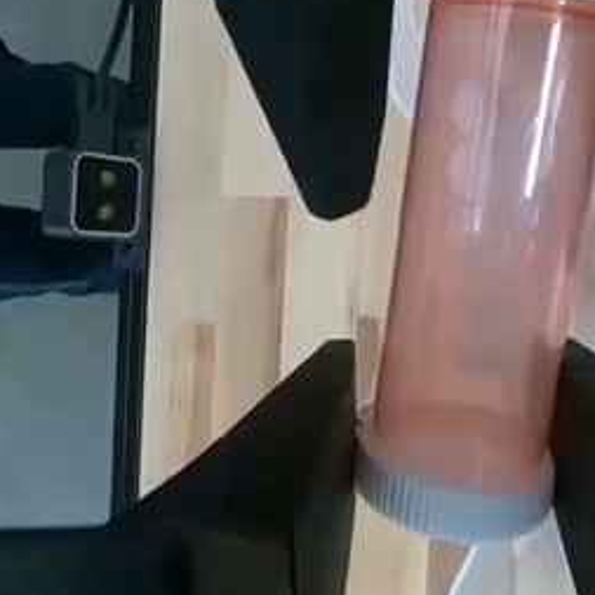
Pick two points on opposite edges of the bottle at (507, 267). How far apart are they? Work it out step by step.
Physical size ≈ 2.1 cm
Edge pixels: (397, 252), (574, 277)
Apparent size = √((574 − 397)² + (277 − 252)²) = 179 px
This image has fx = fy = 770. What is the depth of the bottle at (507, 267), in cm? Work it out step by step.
Depth = focal length × physical size / apparent size = 770 × 2.1 / 179 = 9.0 cm
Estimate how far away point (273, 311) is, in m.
0.390
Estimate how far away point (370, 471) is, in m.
0.091
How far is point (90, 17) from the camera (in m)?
1.564
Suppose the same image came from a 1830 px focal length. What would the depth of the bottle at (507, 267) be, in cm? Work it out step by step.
Depth = focal length × physical size / apparent size = 1830 × 2.1 / 179 = 21.5 cm
